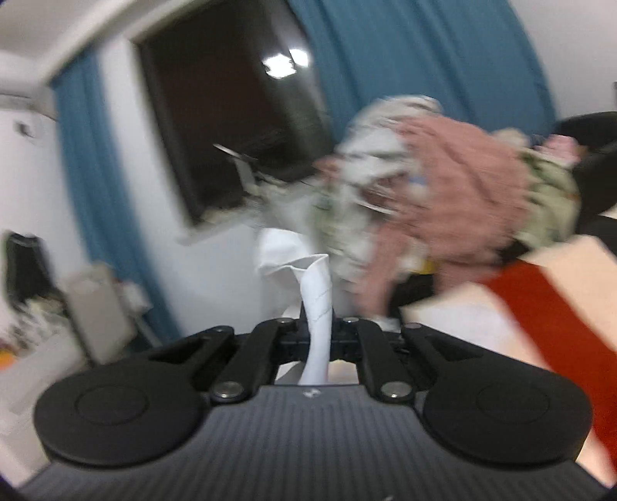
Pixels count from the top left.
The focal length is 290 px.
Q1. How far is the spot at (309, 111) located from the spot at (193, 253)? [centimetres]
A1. 105.2 centimetres

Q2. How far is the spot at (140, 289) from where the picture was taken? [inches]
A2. 56.4 inches

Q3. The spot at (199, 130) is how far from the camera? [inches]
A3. 60.3 inches

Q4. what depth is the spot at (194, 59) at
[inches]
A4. 56.7 inches

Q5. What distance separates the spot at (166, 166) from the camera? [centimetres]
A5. 149.3 centimetres

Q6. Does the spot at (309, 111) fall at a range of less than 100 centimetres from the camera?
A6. nope

